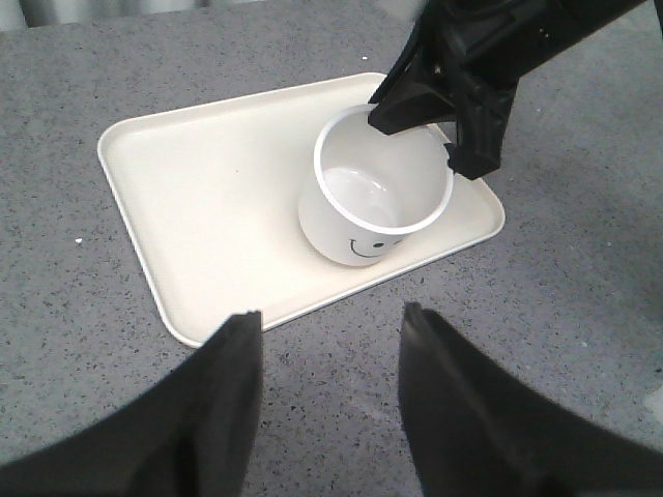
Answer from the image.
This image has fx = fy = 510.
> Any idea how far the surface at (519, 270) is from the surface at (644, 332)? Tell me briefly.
My estimate is 0.111 m.
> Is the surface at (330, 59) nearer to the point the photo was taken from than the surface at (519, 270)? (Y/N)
N
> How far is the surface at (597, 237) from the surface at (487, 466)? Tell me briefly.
That's roughly 0.463 m.
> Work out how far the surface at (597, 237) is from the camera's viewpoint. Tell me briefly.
Maybe 0.477 m.
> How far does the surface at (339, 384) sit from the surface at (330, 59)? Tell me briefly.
About 0.359 m apart.
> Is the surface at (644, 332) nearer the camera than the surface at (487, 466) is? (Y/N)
N
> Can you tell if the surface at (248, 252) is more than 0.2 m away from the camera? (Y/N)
Y
